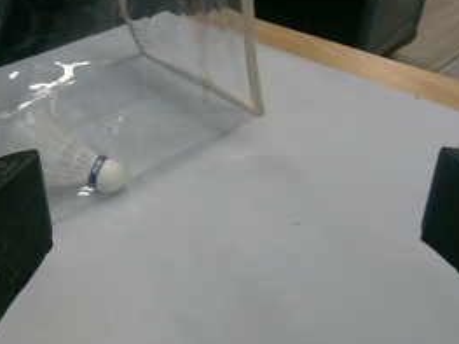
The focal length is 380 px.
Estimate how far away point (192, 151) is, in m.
0.321
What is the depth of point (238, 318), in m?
0.208
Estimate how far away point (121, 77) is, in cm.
42.9
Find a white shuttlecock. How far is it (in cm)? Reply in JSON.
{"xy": [74, 165], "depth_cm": 27.1}
